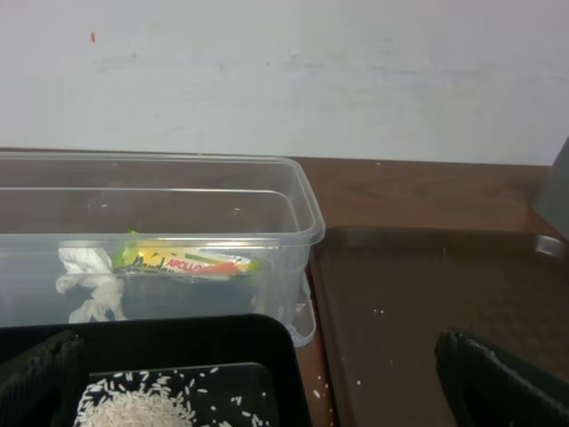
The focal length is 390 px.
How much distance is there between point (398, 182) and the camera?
565mm

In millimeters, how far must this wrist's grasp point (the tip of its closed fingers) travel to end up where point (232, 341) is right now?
192

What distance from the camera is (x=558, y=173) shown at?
486 mm

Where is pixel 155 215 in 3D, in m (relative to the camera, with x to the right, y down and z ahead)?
(-0.124, 0.002, 0.363)

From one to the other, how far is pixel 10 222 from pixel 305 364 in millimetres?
297

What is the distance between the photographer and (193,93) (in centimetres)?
54.0

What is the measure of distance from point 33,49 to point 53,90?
5.6 centimetres

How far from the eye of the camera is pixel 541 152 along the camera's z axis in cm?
64.5

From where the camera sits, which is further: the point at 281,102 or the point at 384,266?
the point at 281,102

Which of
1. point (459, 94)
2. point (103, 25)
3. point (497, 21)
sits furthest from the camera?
point (459, 94)

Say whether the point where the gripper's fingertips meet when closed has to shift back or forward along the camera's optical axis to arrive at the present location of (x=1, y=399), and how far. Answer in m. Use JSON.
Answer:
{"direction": "back", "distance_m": 0.030}

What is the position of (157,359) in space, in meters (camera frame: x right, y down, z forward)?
(-0.091, 0.104, 0.268)

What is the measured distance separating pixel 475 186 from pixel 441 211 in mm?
113

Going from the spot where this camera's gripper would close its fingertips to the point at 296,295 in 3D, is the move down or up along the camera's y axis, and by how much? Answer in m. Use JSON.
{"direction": "down", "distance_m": 0.029}

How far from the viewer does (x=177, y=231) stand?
14.74 inches

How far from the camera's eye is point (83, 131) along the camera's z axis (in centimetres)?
55.2

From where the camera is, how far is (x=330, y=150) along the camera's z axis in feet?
1.994

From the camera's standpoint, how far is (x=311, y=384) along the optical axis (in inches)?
10.88

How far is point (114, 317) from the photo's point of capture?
28.3cm

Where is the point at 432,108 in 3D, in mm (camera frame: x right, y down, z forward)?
(219, -156, 588)

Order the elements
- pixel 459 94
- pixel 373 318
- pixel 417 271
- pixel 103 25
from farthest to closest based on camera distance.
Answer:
pixel 459 94 > pixel 103 25 > pixel 417 271 > pixel 373 318

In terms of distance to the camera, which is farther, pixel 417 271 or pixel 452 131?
pixel 452 131

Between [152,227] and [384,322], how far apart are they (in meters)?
0.231

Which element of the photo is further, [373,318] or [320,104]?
[320,104]

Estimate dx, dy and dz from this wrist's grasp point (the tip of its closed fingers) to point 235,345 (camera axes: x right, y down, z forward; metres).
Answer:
(-0.029, 0.062, 0.182)

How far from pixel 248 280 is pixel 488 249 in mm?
301

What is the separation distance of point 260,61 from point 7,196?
1.152ft
